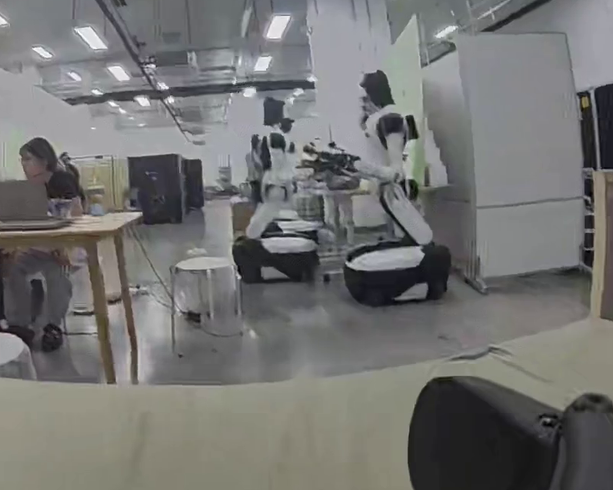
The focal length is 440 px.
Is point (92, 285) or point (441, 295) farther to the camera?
point (441, 295)

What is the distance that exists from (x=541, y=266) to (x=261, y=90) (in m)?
6.734

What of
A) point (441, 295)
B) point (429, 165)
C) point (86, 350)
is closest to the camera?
point (86, 350)

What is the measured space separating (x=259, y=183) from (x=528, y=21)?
23.115 ft

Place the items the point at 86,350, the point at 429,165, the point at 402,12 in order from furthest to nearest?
the point at 402,12
the point at 429,165
the point at 86,350

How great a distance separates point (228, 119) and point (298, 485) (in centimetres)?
825.0

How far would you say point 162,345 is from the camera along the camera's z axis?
232.7 cm

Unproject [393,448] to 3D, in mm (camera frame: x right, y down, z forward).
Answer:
(154, 324, 670)

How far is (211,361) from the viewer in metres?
2.139

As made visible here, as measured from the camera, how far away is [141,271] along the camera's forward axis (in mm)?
4119

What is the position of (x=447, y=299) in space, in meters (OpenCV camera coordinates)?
(0.973, 0.387, 2.976)

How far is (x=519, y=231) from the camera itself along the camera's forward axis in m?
3.047

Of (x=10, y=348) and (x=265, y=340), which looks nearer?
(x=10, y=348)

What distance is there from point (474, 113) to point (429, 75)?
86.7cm

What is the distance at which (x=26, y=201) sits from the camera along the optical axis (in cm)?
171.5

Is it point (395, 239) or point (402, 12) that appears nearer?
point (395, 239)

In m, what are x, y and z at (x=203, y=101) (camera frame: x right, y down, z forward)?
(-1.957, -2.800, 8.077)

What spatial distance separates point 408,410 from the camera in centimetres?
78.8

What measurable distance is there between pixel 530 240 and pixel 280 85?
631.5cm

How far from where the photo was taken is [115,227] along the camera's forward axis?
60.82 inches

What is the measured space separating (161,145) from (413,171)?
608.5 centimetres

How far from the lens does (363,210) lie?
388.0cm

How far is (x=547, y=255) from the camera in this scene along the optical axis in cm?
308.5
